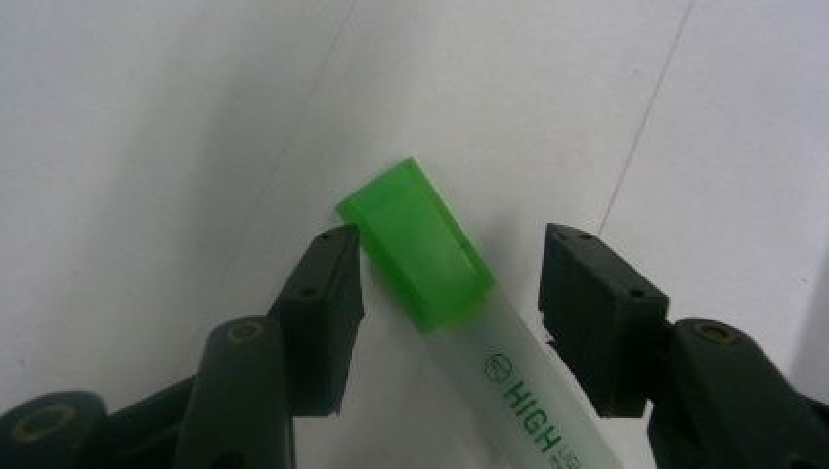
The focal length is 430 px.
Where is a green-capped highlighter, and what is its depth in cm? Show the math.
Position in the image: (421, 253)
Edges: (443, 359), (512, 312)
Apparent size = sqrt((512 - 443)^2 + (359 - 312)^2) = 83 px
Actual size: about 2.2 cm
Distance from the camera = focal length * actual size / apparent size = 430 * 2.2 / 83 = 11.4 cm
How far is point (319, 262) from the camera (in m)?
0.077
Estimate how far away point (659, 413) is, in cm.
6.7
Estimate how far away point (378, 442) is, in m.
0.117
